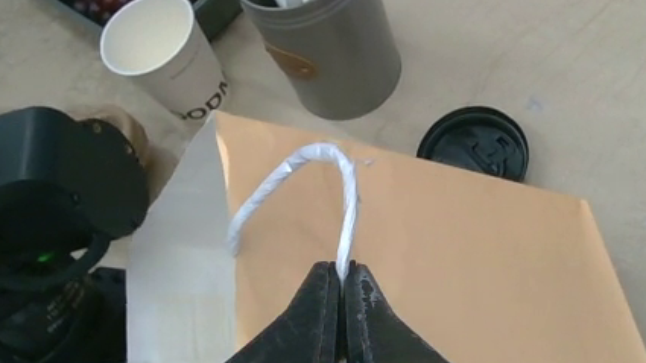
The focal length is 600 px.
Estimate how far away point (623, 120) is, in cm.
48.9
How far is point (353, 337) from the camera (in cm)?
9.5
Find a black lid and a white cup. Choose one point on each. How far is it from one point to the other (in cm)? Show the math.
Black lid: pixel (478, 140), depth ≈ 50.6 cm
White cup: pixel (157, 46), depth ≈ 53.6 cm
Difference in the image plane ≈ 29.5 cm
Depth difference = 53.6 - 50.6 = 3.0 cm
Distance = √(difference in the image plane² + depth difference²) = √(29.5² + 3.0²) = 29.7 cm
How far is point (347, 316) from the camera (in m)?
0.11
